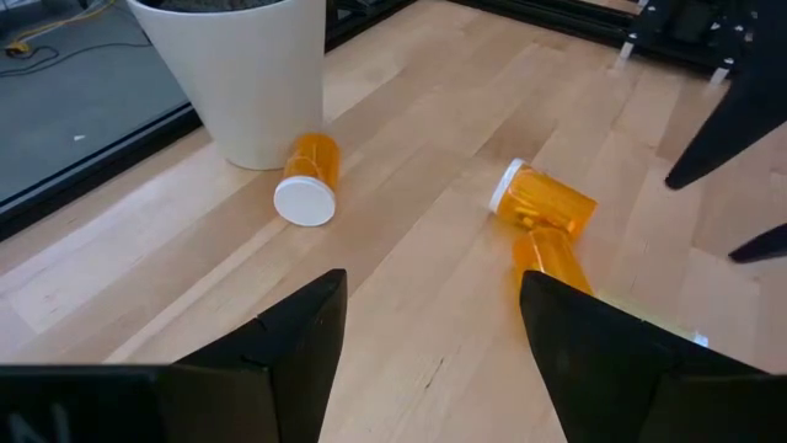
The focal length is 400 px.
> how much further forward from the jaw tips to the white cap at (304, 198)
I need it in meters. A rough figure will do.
0.18m more.
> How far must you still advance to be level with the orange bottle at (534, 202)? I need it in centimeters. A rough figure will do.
Around 19cm forward.
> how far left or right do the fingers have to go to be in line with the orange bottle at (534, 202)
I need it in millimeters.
I'd say 91mm right.
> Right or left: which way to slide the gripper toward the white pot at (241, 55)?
Left, as far as I can tell.
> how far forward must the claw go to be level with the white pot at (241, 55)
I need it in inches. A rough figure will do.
7in or so.
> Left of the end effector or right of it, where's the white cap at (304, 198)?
The white cap at (304, 198)? left.
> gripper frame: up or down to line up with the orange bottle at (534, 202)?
It's down.
